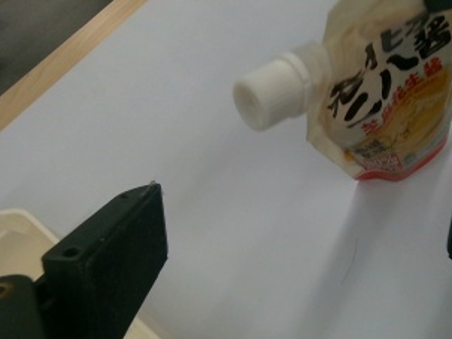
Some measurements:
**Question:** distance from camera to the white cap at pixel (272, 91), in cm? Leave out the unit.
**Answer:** 9.2

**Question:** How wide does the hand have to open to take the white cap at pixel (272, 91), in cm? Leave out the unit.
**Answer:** 1.6

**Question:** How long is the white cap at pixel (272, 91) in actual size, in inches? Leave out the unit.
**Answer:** 0.9

